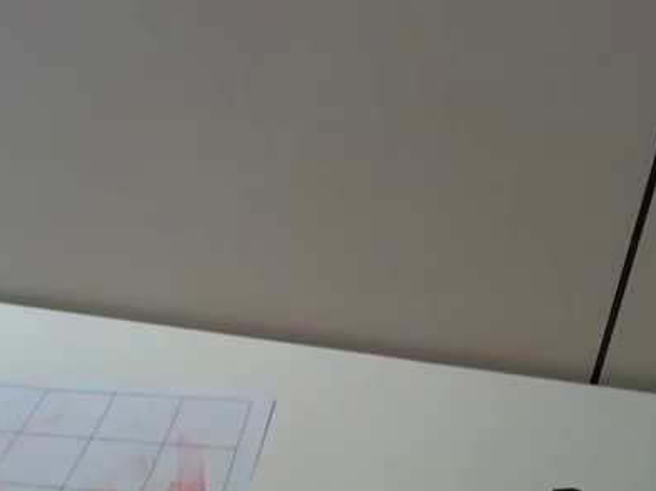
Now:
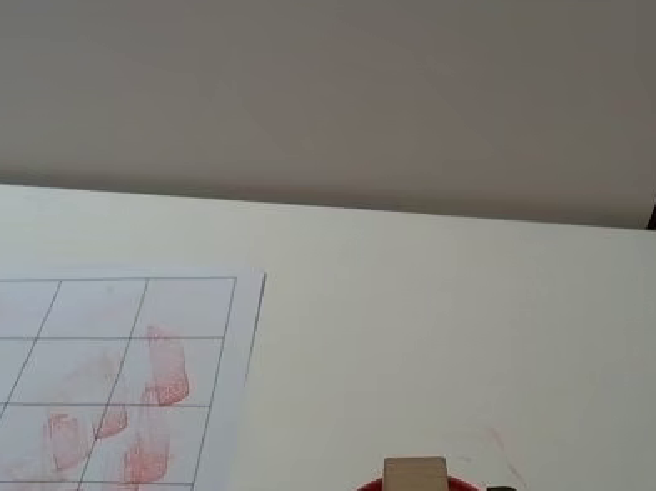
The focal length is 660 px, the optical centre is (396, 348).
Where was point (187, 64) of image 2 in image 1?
[231, 241]
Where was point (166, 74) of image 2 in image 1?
[214, 247]
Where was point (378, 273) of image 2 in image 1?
[360, 406]
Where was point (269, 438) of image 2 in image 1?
out of view
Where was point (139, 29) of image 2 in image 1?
[199, 216]
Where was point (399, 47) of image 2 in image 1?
[387, 242]
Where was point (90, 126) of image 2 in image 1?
[153, 277]
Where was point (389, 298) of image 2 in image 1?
[367, 426]
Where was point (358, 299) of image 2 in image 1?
[342, 426]
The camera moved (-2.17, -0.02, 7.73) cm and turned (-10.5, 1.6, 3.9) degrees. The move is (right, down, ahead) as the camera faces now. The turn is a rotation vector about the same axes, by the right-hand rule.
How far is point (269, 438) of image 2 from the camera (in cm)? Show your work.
Match in image 1: out of view, so can't triangulate
Estimated depth ≈ 24.2 cm
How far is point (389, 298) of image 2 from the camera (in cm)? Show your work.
Match in image 1: (367, 426)
Lens distortion: small
Corrected for the turn = (367, 426) rotated by (10.5, -1.6, -3.9) degrees = (350, 307)
Disparity in x = 350 - 389 = -39 px
Pixels from centre = 350 - 396 = -46 px
Depth = (focal length · move right - pixels from centre · move ahead) / disparity = (660 · (-2.17) - (-46) · 7.73) / (-39) = (-1432.2 - (-355.58)) / (-39) = -1076.62 / (-39) = 27.6 cm
